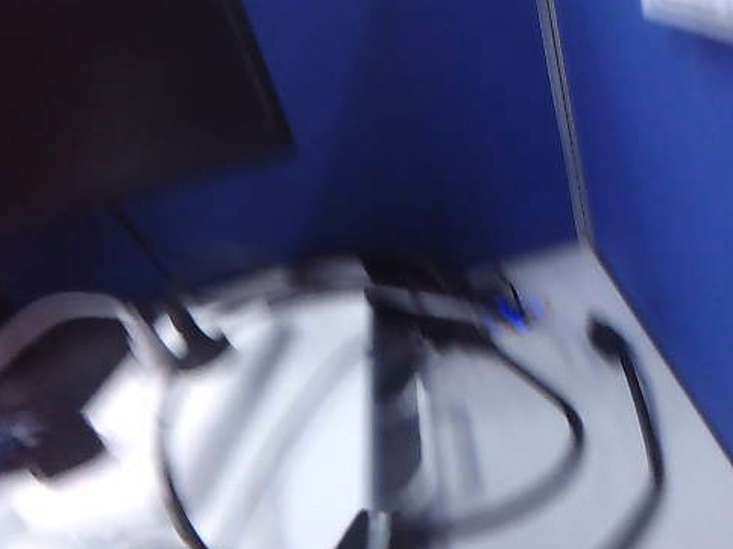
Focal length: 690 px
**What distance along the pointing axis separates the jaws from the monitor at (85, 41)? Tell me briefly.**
About 33.9 cm.

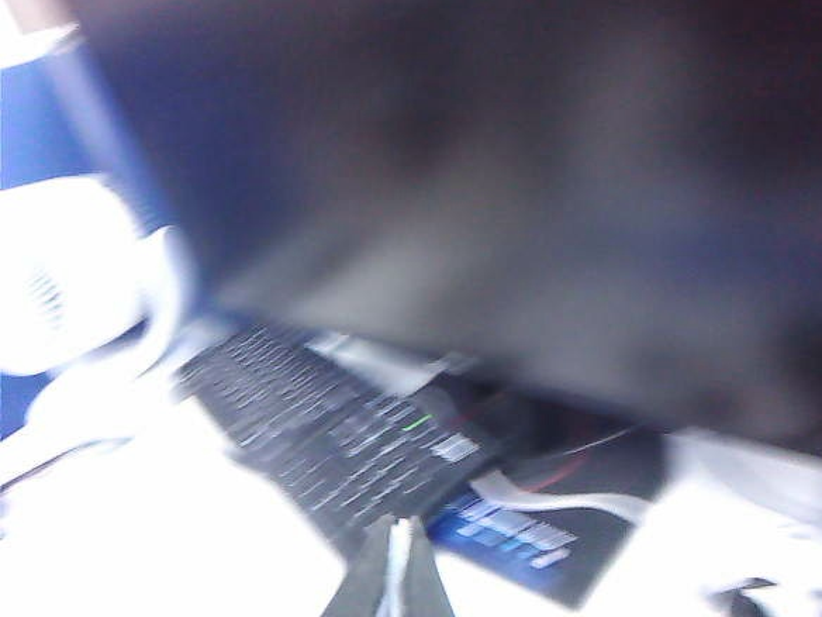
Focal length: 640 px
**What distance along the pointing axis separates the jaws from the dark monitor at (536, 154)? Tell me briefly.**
About 25.8 cm.

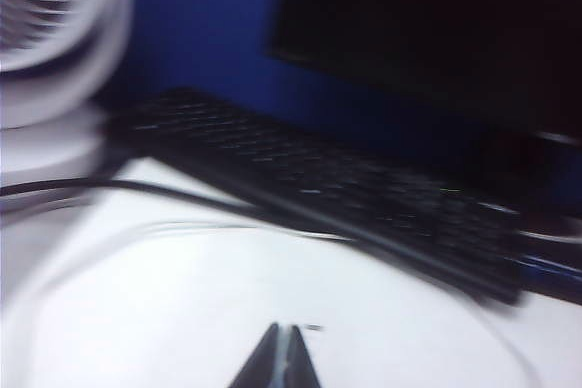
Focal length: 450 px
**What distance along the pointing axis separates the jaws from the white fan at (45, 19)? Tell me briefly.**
About 31.4 cm.

